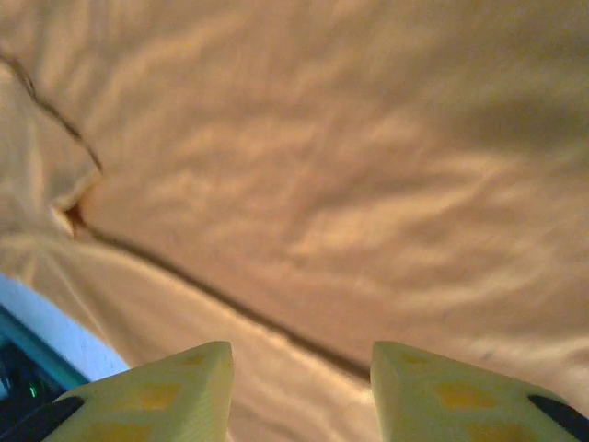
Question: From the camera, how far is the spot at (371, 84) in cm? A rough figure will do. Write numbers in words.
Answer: seventeen centimetres

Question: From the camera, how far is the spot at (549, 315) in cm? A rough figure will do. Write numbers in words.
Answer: fifteen centimetres

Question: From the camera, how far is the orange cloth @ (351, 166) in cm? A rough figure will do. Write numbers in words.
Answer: eighteen centimetres

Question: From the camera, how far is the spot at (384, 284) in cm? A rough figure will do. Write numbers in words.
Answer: eighteen centimetres

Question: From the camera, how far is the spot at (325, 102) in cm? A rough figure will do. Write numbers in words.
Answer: eighteen centimetres

